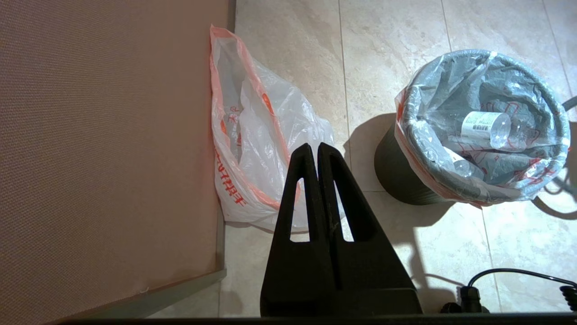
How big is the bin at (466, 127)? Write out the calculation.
Physical size ≈ 26.5 cm
Edge pixels: (392, 125), (569, 130)
Size in pixels = √((569 − 392)² + (130 − 125)²) = 177 px
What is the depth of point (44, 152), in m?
0.179
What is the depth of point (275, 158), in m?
0.578
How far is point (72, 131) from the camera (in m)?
0.200
